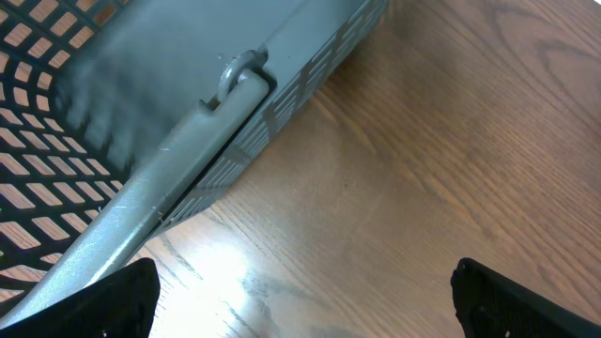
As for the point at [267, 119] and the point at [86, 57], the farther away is the point at [86, 57].
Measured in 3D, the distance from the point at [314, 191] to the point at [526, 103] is 0.299 meters.
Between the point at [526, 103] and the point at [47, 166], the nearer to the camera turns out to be the point at [47, 166].
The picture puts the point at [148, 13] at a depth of 0.369 meters.
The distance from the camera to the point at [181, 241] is 0.367 meters.
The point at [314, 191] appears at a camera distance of 0.376 meters.
